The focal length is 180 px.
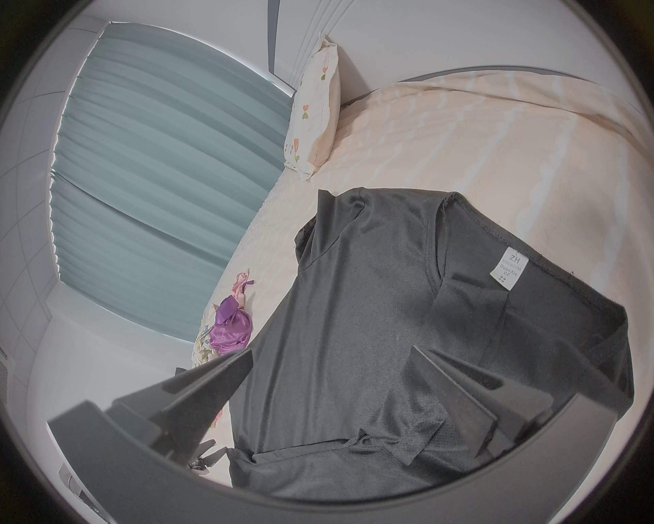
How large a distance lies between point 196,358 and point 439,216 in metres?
0.75

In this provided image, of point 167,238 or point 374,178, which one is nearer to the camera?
point 374,178

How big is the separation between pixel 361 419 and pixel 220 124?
167.7 cm

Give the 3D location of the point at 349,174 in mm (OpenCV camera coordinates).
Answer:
(48, -177, 337)

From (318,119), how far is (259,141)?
1.06 metres

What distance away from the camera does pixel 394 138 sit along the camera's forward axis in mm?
277

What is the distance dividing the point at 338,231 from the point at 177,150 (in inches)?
62.15

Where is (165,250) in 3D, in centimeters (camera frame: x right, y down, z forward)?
(-154.0, -10.5, 131.9)

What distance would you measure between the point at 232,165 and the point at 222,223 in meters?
0.52

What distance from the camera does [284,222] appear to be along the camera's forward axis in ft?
1.73

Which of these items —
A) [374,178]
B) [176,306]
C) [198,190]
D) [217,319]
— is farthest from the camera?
[176,306]

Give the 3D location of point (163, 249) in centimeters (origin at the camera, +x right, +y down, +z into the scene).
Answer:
(-154.8, -11.5, 130.8)

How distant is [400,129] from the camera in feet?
0.90

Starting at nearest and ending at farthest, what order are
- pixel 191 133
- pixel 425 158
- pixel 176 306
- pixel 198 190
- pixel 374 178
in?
pixel 425 158 < pixel 374 178 < pixel 191 133 < pixel 198 190 < pixel 176 306

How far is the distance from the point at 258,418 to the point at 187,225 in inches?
65.58

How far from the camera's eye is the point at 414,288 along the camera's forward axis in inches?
5.97

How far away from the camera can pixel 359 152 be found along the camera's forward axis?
0.35m

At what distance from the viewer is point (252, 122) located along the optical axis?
1.07 metres

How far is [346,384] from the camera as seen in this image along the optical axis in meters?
0.16

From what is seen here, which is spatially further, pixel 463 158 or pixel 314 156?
pixel 314 156

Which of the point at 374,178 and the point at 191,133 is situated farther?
the point at 191,133

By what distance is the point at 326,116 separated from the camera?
396mm

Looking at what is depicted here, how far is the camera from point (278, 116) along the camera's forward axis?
110.5 centimetres
